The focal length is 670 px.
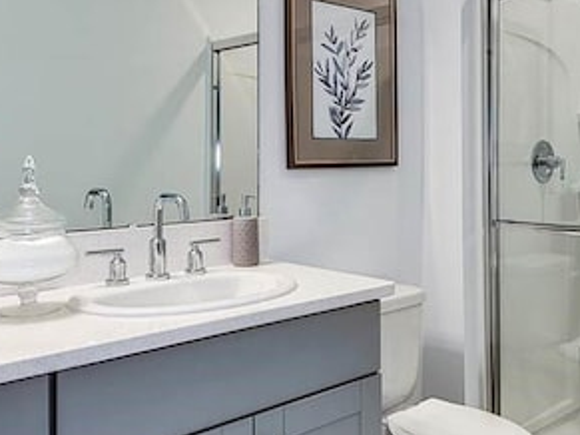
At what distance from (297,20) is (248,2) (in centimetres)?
18

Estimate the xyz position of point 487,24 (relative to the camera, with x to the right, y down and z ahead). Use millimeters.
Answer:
(726, -708, 2373)

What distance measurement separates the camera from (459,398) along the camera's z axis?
2479mm

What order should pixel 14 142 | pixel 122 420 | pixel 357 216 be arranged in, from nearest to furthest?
pixel 122 420, pixel 14 142, pixel 357 216

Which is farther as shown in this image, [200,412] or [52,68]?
[52,68]

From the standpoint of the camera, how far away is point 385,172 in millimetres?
2428

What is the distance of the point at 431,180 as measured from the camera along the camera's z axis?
248 cm

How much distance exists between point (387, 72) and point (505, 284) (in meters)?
0.90

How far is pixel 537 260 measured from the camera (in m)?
2.49

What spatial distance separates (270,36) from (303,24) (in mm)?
131

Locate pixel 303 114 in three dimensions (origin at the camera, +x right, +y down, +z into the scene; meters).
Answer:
(0.05, -0.33, 2.13)

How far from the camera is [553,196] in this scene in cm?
239

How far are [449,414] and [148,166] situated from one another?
1.13m

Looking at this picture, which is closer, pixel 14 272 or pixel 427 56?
pixel 14 272

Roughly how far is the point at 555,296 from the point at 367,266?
816mm

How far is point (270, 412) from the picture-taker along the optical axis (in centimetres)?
141

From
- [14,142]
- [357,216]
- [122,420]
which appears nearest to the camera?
[122,420]

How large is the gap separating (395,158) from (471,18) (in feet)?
1.92

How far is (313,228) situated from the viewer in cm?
221

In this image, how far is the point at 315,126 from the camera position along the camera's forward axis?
2170mm

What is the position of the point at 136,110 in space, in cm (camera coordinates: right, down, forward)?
(-40, -28, 184)

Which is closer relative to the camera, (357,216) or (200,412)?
(200,412)

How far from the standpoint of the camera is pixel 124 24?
1.80 metres
